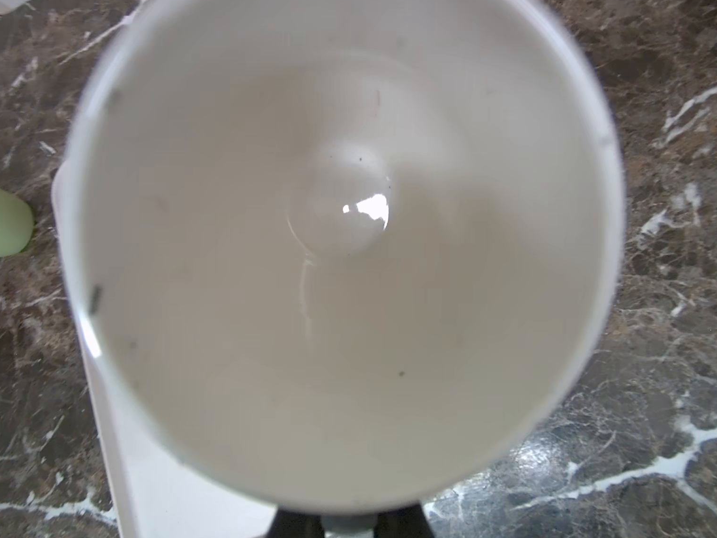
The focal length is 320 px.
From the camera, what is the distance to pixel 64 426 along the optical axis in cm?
30.6

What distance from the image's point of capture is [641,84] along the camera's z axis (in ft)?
0.772

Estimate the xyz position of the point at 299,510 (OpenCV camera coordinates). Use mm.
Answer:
(-12, 44, 62)

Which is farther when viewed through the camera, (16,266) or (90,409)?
(16,266)

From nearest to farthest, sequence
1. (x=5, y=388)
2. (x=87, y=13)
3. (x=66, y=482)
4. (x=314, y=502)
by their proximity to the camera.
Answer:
(x=314, y=502) → (x=66, y=482) → (x=5, y=388) → (x=87, y=13)

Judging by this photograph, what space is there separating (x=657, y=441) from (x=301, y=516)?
0.265 meters

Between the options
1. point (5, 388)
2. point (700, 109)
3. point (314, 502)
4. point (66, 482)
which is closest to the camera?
point (314, 502)

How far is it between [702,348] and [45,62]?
0.671 metres

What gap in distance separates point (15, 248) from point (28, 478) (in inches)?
8.66

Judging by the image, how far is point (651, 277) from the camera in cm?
22.3

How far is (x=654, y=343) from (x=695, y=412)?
0.148 feet

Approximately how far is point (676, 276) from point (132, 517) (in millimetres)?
467

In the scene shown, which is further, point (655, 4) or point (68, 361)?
point (68, 361)

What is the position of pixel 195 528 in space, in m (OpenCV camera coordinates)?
(-0.138, 0.205, 0.267)

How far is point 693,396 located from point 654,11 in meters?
0.258

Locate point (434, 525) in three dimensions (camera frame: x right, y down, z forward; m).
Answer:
(0.055, 0.175, 0.234)

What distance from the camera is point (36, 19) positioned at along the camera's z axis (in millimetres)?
371

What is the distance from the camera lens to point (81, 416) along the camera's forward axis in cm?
30.3

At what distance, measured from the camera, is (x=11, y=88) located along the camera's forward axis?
36.8cm

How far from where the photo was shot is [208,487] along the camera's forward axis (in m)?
0.268

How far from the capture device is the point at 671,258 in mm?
222

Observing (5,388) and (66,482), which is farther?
(5,388)

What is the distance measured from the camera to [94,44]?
0.349 metres
